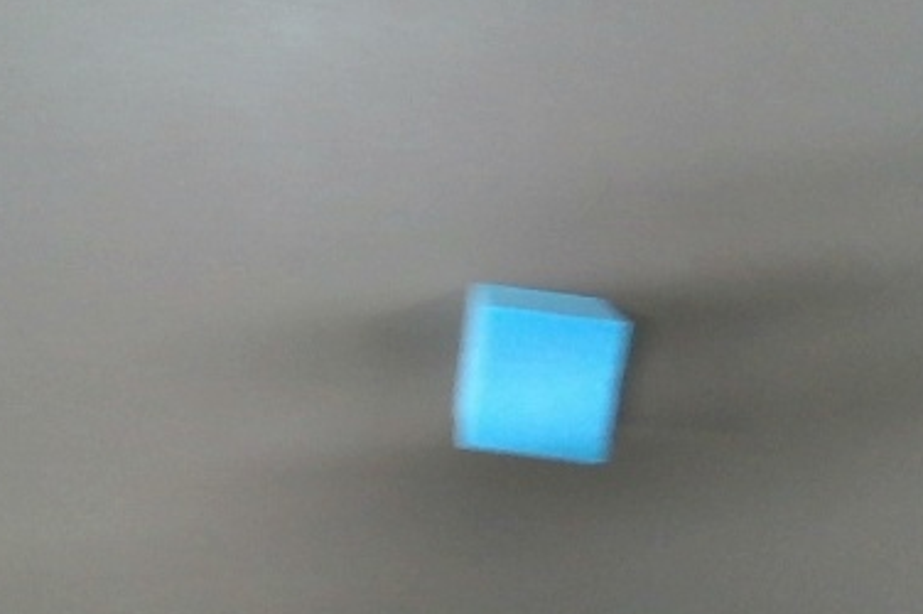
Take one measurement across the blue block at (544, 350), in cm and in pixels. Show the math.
Real size ~ 7.3 cm
Opposite edges: (531, 456), (552, 293)
Size in the image = sqrt((552 - 531)**2 + (456 - 293)**2) = 164 px
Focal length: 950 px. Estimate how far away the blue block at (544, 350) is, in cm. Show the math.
Depth = focal length * real size / size in the image = 950 * 7.3 / 164 = 42.3 cm
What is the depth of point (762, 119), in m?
0.419
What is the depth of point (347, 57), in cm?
42.2
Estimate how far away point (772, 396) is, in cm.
44.5
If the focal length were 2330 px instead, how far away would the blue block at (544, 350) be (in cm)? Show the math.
Depth = focal length * real size / size in the image = 2330 * 7.3 / 164 = 103.7 cm
